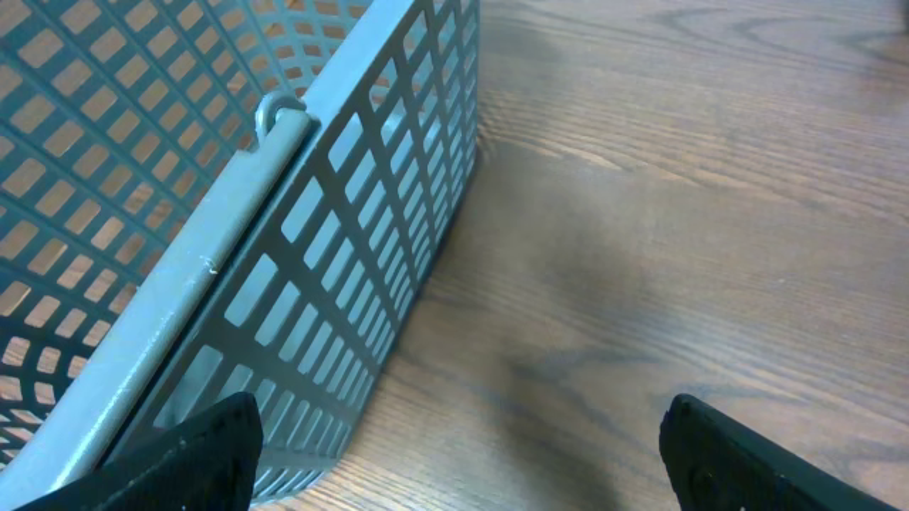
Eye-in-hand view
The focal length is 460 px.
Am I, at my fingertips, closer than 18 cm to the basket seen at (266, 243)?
Yes
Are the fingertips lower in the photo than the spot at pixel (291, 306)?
Yes
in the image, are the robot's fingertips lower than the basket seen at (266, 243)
Yes
